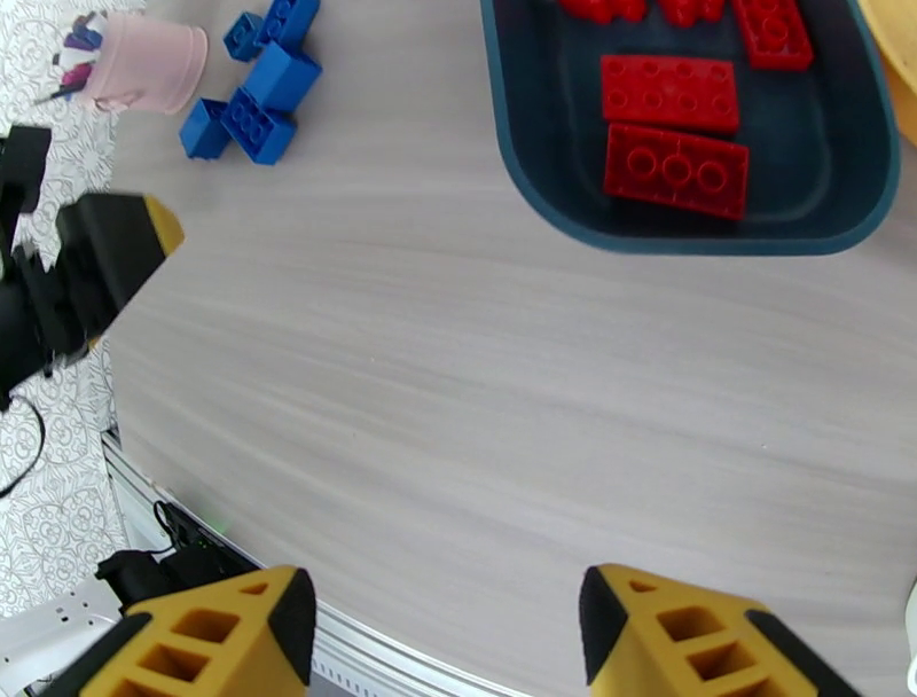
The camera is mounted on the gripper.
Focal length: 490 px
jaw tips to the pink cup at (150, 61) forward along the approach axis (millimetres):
296
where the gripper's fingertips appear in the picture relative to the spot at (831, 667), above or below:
above
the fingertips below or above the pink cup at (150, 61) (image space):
below
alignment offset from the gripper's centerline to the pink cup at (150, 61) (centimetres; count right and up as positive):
[-25.2, 17.2]
